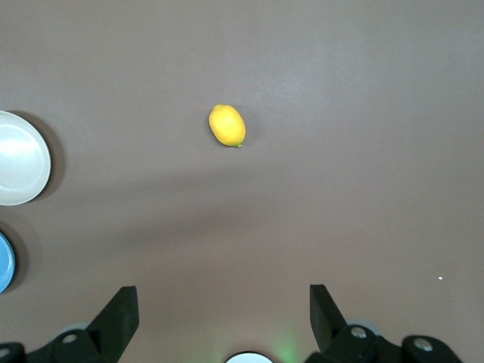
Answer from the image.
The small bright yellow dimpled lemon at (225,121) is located 429 mm from the end effector's fingertips.
